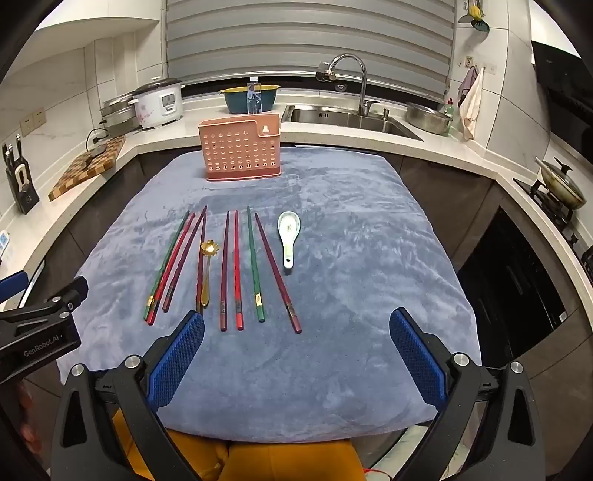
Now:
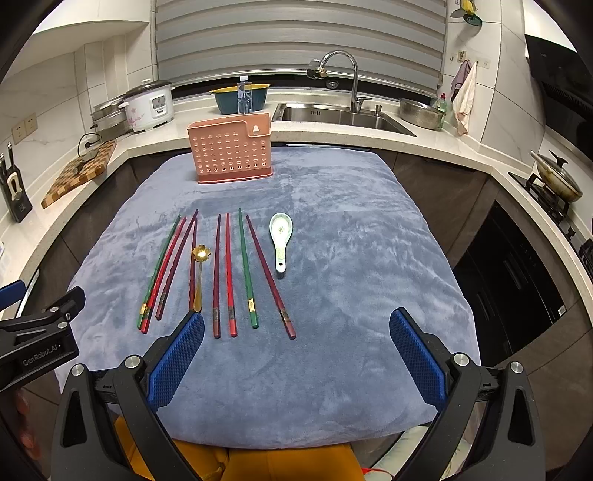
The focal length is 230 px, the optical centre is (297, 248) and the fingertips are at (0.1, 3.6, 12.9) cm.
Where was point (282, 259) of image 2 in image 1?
[290, 256]
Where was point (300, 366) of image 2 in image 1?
[304, 359]
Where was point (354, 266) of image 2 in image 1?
[360, 264]
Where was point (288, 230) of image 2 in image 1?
[295, 228]
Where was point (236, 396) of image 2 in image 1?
[240, 388]
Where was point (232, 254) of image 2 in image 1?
[240, 250]
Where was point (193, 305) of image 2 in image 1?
[200, 298]
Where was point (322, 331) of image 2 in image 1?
[328, 326]
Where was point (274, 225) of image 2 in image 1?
[282, 223]
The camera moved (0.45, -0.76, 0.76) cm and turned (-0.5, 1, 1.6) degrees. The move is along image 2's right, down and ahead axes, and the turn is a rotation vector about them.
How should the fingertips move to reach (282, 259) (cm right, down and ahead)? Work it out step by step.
In image 1: (290, 256)
Lens distortion: small
Without the rotation = (290, 256) rotated by (0.5, -1, -1.6) degrees = (286, 254)
Parallax in y = 254 - 259 = -5 px, too small to triangulate
Depth ≈ 32.2 cm
Right of the camera = (x - centre x) · depth / focal length = (282 - 297) · 32.2 / 230 = -2.1 cm
Down from the camera = (y - centre y) · depth / focal length = (259 - 248) · 32.2 / 230 = 1.5 cm
From the fingertips = (right, down, depth) - fingertips = (-2.1, 1.5, 32.2) - (0.1, 3.6, 12.9) = (-2.2, -2.1, 19.3) cm
Between the fingers? no
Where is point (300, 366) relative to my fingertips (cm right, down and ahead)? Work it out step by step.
In image 1: (304, 359)
Lens distortion: too large to triangulate
Depth ≈ 23.0 cm
Right of the camera ≈ 0.2 cm
Down from the camera ≈ 13.0 cm
From the fingertips = (right, down, depth) - fingertips = (0.2, 13.0, 23.0) - (0.1, 3.6, 12.9) = (0.1, 9.4, 10.1) cm
Between the fingers? no
